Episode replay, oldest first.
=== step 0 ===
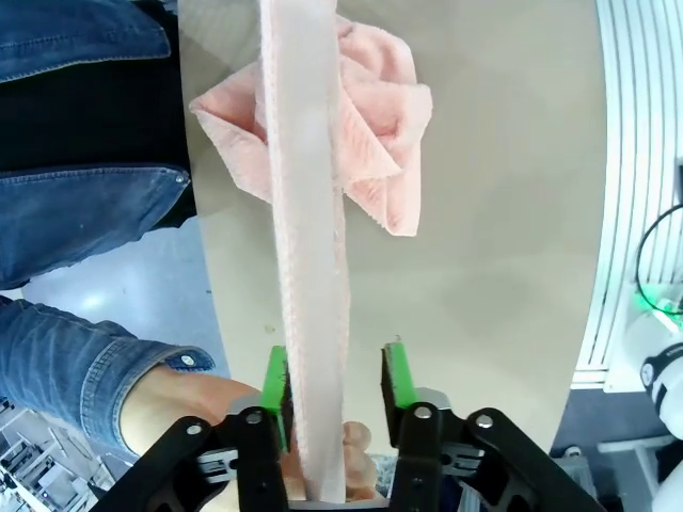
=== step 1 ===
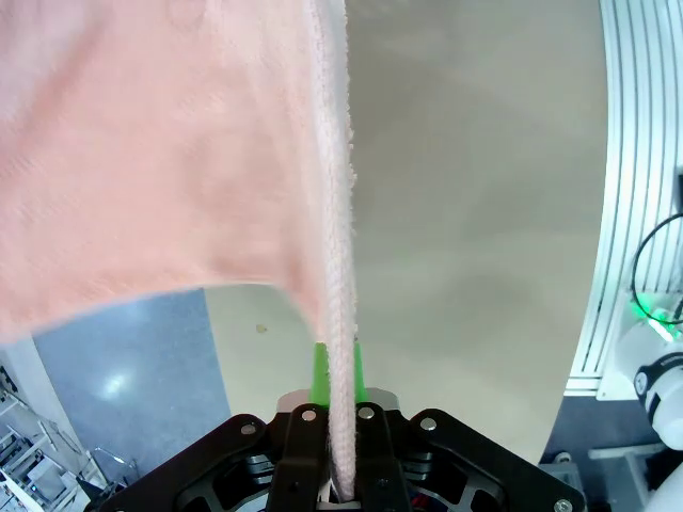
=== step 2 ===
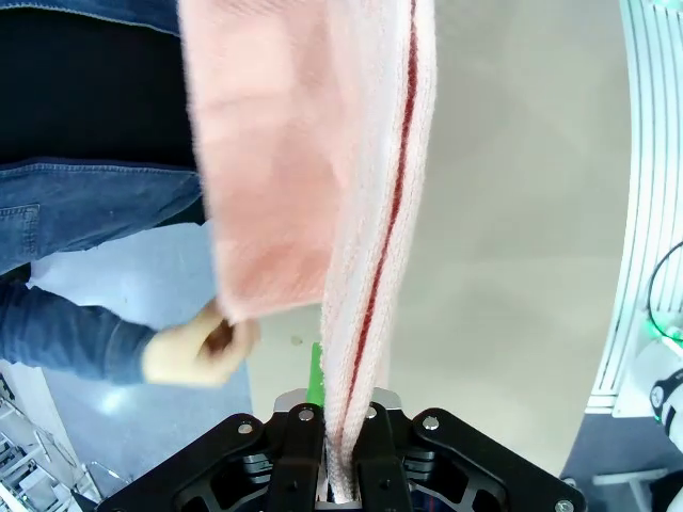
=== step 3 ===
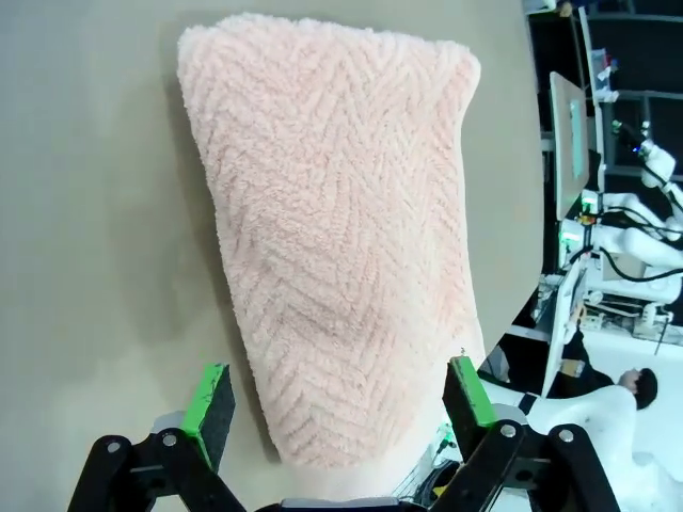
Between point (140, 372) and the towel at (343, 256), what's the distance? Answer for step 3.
The distance is about 10.8 centimetres.

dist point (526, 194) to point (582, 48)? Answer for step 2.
Approximately 23.0 centimetres.

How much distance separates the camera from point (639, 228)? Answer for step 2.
55.5 centimetres.

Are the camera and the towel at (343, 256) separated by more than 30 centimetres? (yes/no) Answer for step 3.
no

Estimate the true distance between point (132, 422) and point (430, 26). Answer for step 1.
294.9 centimetres

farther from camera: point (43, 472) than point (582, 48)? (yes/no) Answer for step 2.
yes

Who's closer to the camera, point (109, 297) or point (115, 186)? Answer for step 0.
I'd say point (115, 186).

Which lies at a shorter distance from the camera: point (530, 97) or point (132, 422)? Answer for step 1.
Should be point (530, 97).

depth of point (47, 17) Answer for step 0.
Its depth is about 28.9 centimetres.

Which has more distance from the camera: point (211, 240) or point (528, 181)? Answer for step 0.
That would be point (211, 240).

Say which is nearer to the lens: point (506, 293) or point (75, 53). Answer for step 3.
Point (75, 53) is closest.

